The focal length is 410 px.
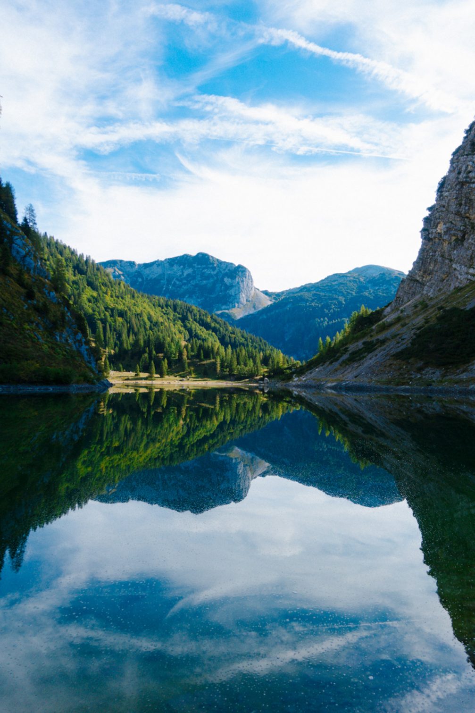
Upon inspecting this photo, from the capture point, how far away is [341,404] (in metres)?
66.2

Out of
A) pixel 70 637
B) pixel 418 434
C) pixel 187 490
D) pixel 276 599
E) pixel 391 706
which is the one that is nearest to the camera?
pixel 391 706

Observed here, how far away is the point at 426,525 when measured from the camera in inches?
588

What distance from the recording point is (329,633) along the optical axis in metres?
8.58

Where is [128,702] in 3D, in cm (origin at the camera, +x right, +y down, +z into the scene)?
(-175, 552, 657)

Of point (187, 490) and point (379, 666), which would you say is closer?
point (379, 666)

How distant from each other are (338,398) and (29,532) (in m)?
69.7

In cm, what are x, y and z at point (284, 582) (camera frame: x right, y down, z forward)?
(124, 595, 1087)

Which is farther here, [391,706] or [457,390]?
[457,390]

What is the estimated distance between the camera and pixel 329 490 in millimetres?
20344

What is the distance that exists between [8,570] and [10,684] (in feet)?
15.3

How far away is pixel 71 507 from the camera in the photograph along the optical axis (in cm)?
1670

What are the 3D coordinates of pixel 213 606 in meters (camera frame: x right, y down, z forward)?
(-0.55, 5.85, 9.66)

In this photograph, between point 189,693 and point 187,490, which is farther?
point 187,490

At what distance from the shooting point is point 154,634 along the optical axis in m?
8.44

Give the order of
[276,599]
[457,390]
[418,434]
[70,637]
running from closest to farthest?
[70,637] < [276,599] < [418,434] < [457,390]

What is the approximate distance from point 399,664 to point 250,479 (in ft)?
51.6

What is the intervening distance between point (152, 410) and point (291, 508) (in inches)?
1668

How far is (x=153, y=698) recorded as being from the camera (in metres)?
6.68

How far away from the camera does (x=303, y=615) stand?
9273 millimetres

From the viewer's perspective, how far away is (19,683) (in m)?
7.03

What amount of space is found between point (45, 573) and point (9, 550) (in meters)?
1.81

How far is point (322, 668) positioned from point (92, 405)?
5556 centimetres
